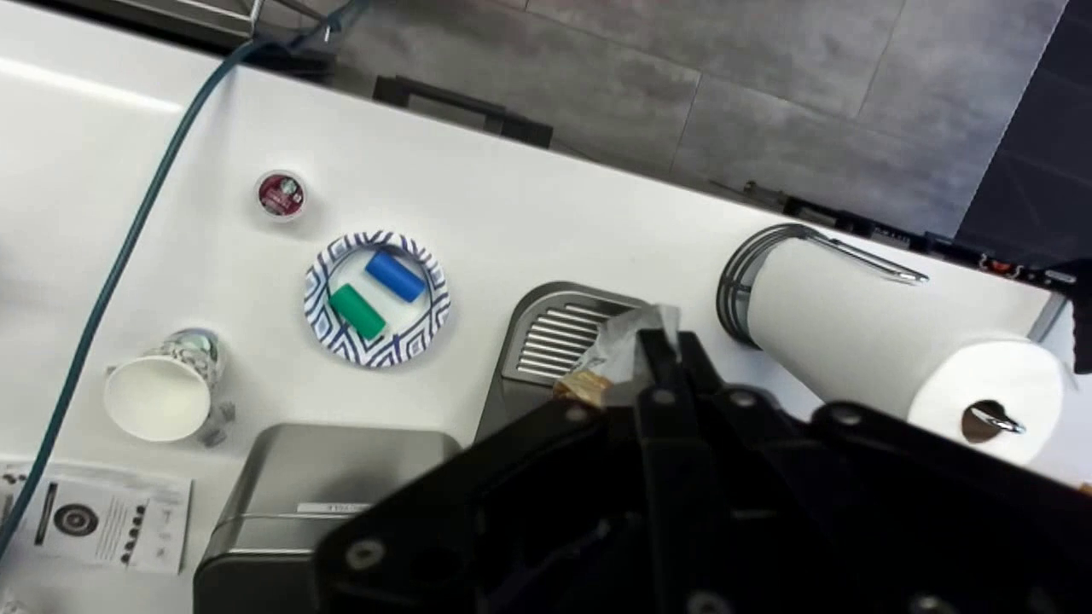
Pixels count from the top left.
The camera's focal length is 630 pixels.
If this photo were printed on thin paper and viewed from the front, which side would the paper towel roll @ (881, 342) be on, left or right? Right.
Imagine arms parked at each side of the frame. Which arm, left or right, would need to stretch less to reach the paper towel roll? Right.
